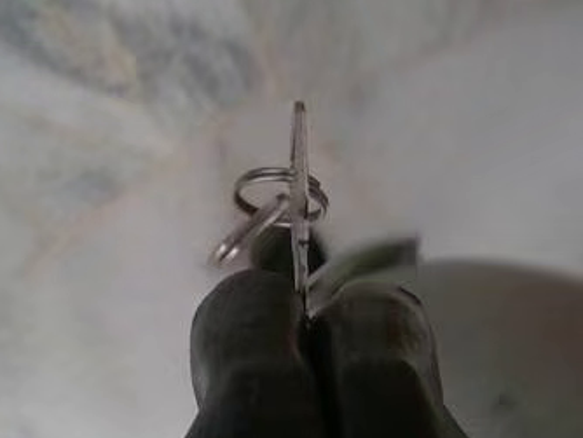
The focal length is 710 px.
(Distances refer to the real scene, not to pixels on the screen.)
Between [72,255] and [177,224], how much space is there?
10.0 cm

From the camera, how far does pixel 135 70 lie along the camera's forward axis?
618 millimetres

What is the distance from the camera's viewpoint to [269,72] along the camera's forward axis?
2.012 ft

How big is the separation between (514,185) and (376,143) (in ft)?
0.391

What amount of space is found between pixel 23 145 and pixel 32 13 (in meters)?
0.114

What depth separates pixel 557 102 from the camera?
0.603 meters

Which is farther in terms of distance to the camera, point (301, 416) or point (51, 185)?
point (51, 185)

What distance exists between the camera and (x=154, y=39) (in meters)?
0.617

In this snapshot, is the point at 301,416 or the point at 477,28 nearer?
the point at 301,416

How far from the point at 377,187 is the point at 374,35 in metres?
0.125

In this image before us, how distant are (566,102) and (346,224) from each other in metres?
0.204

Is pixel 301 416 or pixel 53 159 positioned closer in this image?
pixel 301 416

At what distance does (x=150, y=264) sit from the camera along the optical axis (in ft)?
2.036

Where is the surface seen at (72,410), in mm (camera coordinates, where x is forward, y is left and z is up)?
(630, 202, -177)

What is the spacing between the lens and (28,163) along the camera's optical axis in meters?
0.625

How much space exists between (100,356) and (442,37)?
1.323ft

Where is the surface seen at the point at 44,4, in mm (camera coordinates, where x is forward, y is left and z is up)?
(621, 214, 185)

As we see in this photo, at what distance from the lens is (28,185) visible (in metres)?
0.625

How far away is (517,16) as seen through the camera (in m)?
0.604

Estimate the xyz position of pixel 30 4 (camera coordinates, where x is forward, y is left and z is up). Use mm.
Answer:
(622, 227, 185)

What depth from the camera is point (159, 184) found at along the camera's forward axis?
61.9cm
